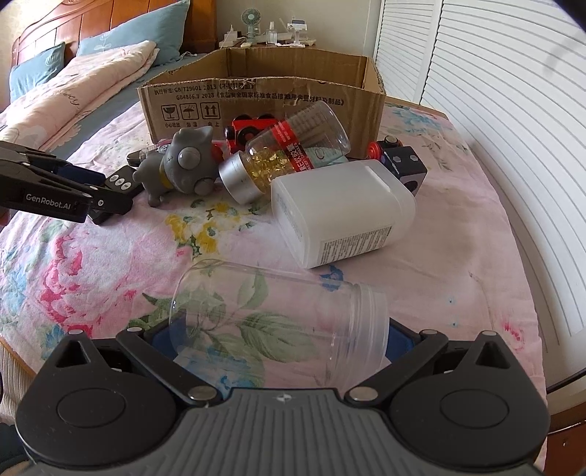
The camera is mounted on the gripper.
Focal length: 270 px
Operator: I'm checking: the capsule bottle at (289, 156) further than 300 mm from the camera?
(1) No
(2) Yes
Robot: (1)
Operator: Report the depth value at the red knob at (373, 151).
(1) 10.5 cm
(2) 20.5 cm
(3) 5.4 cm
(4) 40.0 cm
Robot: (2)
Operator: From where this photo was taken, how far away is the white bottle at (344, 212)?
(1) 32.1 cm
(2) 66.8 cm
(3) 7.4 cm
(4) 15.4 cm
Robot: (4)
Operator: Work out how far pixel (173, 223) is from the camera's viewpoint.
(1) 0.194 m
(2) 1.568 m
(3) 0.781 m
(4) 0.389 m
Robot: (1)
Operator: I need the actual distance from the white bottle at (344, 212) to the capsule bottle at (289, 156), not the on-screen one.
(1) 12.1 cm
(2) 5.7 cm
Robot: (2)
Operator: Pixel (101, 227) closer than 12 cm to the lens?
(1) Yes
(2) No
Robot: (2)
